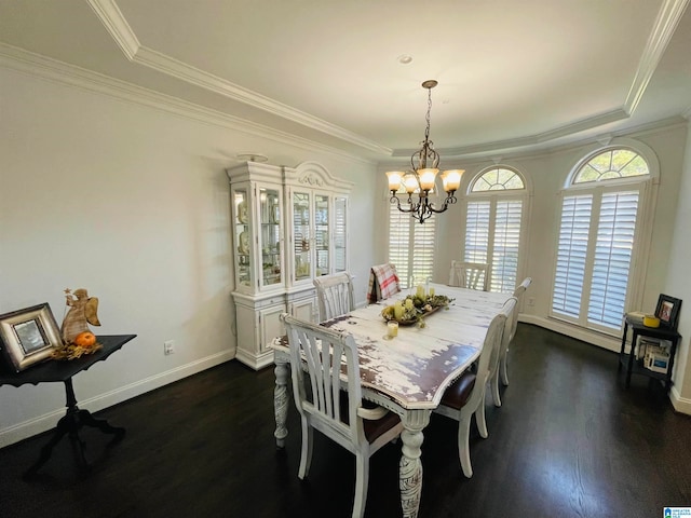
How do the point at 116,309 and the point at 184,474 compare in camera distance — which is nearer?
the point at 184,474

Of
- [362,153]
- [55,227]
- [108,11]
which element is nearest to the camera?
[108,11]

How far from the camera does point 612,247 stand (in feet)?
11.5

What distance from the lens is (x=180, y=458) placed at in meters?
1.94

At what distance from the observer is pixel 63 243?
7.02 feet

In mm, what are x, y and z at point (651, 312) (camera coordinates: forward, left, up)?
(3268, -3438, -600)

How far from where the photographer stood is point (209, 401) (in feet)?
8.36

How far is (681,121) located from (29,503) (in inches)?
238

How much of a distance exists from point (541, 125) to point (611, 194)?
1.20m

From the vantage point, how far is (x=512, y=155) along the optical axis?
14.4ft

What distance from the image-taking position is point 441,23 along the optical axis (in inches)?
68.4

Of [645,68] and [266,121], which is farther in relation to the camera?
[266,121]

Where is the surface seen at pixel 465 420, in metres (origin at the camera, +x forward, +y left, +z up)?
(1.80, -0.74, -1.00)

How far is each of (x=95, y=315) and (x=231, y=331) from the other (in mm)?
1341

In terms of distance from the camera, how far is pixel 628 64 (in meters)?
2.12

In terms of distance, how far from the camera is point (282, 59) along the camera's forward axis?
7.01 ft

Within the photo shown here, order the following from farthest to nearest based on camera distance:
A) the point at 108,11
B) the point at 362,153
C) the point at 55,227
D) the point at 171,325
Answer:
the point at 362,153, the point at 171,325, the point at 55,227, the point at 108,11

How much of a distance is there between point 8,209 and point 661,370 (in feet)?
17.7

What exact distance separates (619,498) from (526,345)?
86.5 inches

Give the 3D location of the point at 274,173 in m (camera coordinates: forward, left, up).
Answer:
(3.07, 0.75, 0.91)

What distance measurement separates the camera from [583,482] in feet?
5.80

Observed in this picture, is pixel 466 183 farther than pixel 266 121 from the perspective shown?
Yes

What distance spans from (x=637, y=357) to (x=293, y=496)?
348 centimetres
